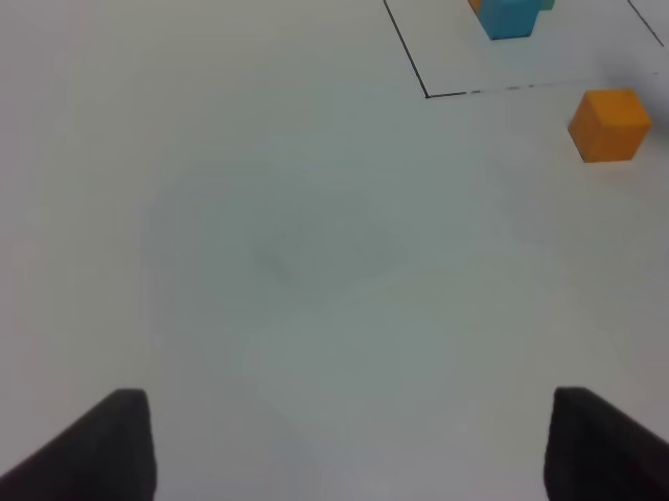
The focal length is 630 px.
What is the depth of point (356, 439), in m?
0.35
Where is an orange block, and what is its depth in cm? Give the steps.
Pixel: (609, 125)
Endpoints: (608, 90), (612, 160)
Size in pixels = √((612 - 608)² + (160 - 90)²) = 70 px
Real size ≈ 5.4 cm
Distance = focal length × real size / size in pixels = 630 × 5.4 / 70 = 48.6 cm
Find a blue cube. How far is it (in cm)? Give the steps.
Pixel: (505, 18)
Endpoints: (479, 19), (535, 19)
Size in pixels = 535 - 479 = 56 px
Real size ≈ 5.1 cm
Distance = focal length × real size / size in pixels = 630 × 5.1 / 56 = 57.4 cm
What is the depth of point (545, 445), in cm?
35.7
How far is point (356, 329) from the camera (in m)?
0.40
